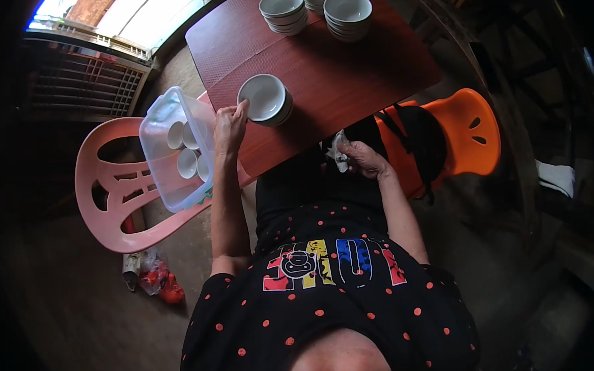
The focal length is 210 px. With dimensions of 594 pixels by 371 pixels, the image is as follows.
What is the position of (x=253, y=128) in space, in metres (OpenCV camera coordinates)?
(-0.106, -0.139, 0.481)

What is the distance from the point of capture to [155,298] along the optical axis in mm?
1135

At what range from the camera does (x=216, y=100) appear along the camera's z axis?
0.501 metres

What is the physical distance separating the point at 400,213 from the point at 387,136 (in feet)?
1.248

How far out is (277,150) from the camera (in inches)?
19.71

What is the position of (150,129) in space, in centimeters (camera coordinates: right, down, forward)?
(-48.8, -18.5, 53.6)

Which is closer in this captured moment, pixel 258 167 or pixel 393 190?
pixel 393 190

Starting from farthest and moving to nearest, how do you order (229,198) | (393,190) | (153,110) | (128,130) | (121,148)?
(121,148), (128,130), (153,110), (393,190), (229,198)

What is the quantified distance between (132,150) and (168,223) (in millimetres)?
1106

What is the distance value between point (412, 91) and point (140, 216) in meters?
1.672

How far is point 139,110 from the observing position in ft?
3.512

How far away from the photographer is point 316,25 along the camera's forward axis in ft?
1.350

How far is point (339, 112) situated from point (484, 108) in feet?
1.494

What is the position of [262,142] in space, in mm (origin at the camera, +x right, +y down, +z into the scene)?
(-85, -105, 493)

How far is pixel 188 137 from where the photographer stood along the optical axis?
577 mm

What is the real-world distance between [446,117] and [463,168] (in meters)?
0.187

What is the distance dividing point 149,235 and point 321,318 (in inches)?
21.29

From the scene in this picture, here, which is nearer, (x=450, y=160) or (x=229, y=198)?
(x=229, y=198)

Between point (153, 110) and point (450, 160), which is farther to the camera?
point (450, 160)

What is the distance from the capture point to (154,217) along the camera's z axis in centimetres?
121.5

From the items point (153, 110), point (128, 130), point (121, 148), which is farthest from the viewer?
point (121, 148)

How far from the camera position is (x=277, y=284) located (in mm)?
250

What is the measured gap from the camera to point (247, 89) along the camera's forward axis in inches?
14.84
